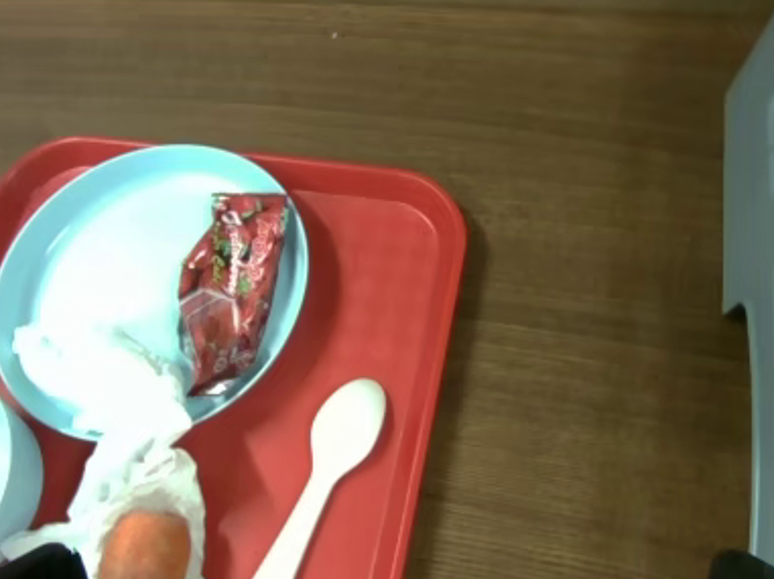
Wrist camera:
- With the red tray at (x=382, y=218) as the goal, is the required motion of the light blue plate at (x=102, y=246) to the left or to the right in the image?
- right
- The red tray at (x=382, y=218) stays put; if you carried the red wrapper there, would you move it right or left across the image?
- right
